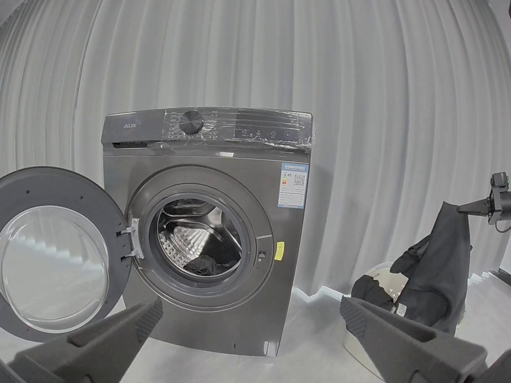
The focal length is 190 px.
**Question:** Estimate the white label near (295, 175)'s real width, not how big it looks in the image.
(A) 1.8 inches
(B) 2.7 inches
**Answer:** B

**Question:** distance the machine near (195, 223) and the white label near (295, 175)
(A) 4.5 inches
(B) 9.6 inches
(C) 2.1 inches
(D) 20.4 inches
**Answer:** D

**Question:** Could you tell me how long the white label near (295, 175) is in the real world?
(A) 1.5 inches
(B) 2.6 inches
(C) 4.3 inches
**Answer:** C

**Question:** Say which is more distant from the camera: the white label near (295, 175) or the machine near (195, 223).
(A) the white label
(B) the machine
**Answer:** B

